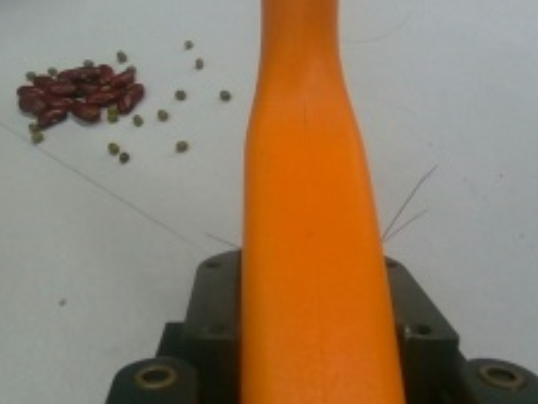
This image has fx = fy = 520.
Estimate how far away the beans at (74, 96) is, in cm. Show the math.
Physical span ≈ 5.8 cm
Endpoints: (19, 108), (138, 83)
Apparent span = √((138 - 19)² + (108 - 83)²) = 122 px
Depth = focal length × physical span / apparent span = 520 × 5.8 / 122 = 24.7 cm
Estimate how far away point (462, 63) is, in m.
0.245
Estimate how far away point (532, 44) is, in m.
0.249
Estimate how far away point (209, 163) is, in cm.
22.3
